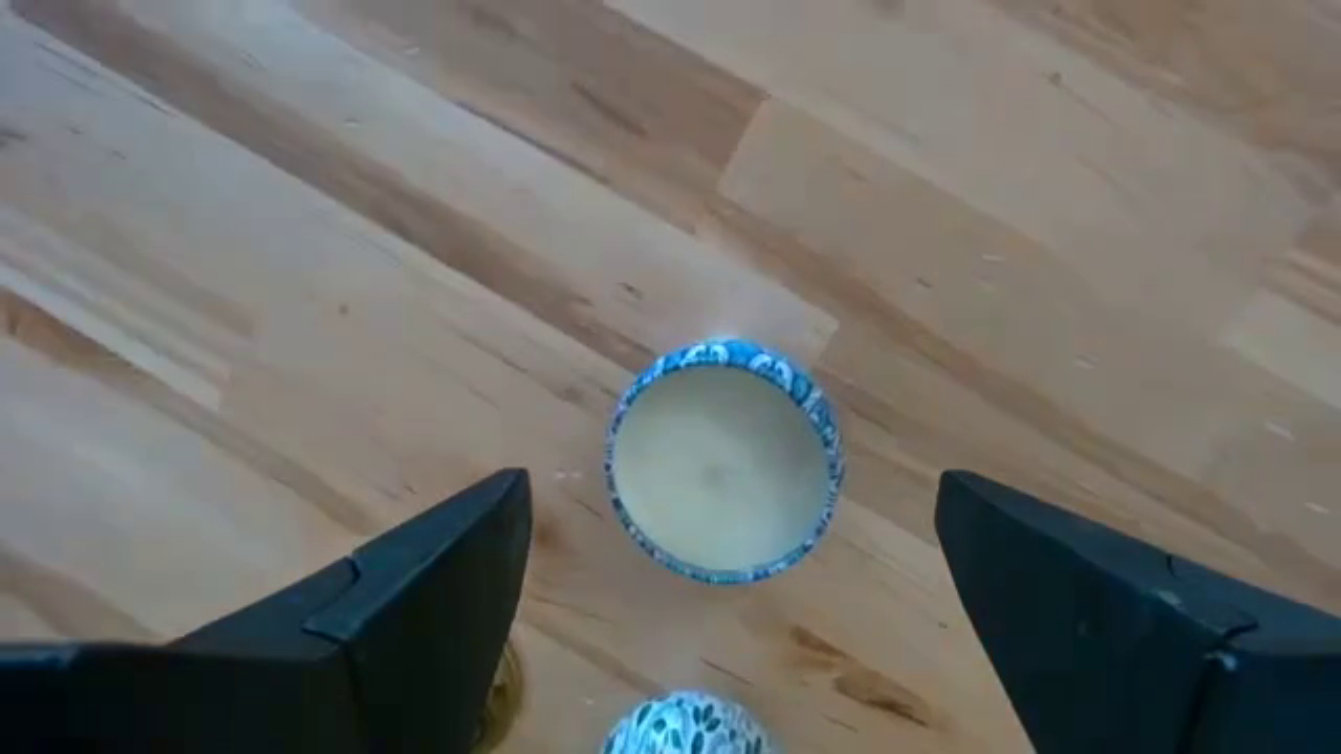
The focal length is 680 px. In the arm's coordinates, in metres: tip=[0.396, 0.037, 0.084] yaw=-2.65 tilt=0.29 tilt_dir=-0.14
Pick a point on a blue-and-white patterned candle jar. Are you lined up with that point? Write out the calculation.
Blue-and-white patterned candle jar: pixel (723, 442)
Going straight down, the gripper lands at: (785, 408)
Offset right in the picture ~ -0.015 m
Offset up in the picture ~ -0.010 m
Picture right, in the arm's axes = (cos(yaw), sin(yaw)) = (cos(-2.65), sin(-2.65)) = (-0.882, -0.472)
Picture up, in the arm's axes = (-sin(yaw), cos(yaw)) = (0.472, -0.882)
Move = offset right * picture right + offset up * picture up = -0.015 * (-0.882, -0.472) + (-0.010) * (0.472, -0.882) = (0.009, 0.016) m
Goal = tip + move = (0.396, 0.037) + (0.009, 0.016) = (0.405, 0.053) m
Length of the move = sqrt(0.009**2 + 0.016**2) = 0.018 m
Lined up (within 0.02 m)? 0.018 < 0.02, so yes
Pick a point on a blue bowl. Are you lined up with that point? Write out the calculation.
Blue bowl: pixel (715, 355)
Going straight down, the gripper lands at: (785, 408)
Offset right in the picture ~ -0.018 m
Offset up in the picture ~ 0.013 m
Picture right, in the arm's axes = (cos(yaw), sin(yaw)) = (cos(-2.65), sin(-2.65)) = (-0.882, -0.472)
Picture up, in the arm's axes = (-sin(yaw), cos(yaw)) = (0.472, -0.882)
Move = offset right * picture right + offset up * picture up = -0.018 * (-0.882, -0.472) + 0.013 * (0.472, -0.882) = (0.022, -0.003) m
Goal = tip + move = (0.396, 0.037) + (0.022, -0.003) = (0.418, 0.034) m
Length of the move = sqrt(0.022**2 + (-0.003)**2) = 0.022 m
Lined up (within 0.02 m)? 0.022 >= 0.02, so no
